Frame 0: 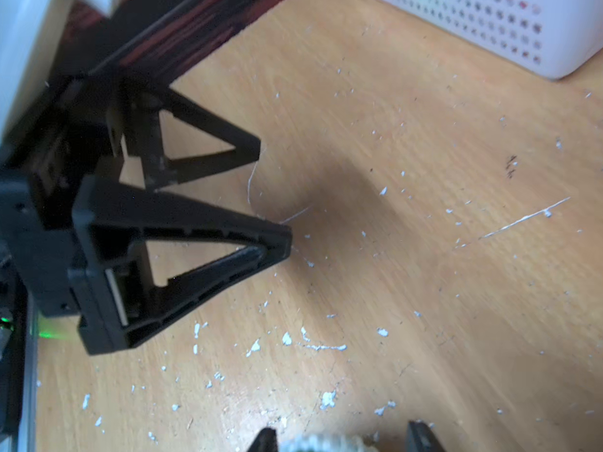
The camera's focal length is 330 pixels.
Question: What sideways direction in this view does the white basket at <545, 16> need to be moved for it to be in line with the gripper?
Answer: left

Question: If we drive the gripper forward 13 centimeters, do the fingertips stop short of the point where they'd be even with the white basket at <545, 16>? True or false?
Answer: true

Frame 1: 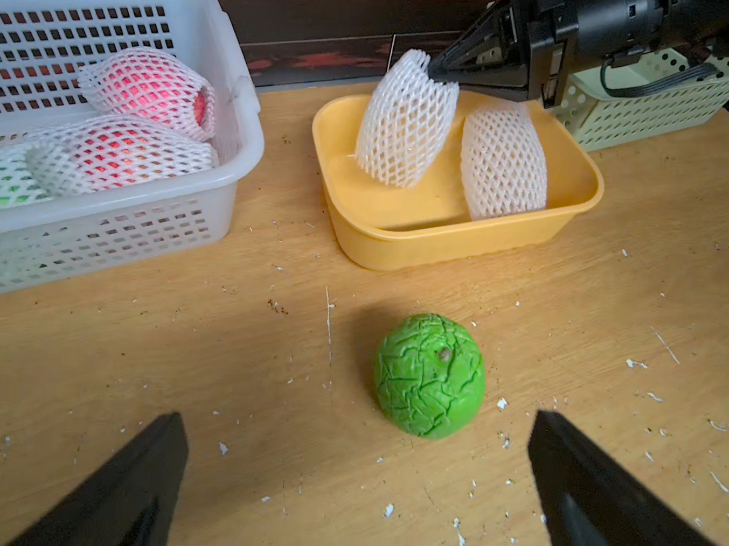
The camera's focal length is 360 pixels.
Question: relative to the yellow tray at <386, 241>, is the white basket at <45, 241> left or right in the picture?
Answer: left

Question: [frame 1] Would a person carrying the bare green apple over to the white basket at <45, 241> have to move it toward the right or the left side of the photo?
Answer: left

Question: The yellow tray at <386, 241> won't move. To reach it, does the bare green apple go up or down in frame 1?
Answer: up

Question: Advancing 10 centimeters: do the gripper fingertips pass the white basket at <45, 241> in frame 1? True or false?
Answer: false

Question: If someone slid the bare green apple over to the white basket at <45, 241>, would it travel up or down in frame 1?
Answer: up

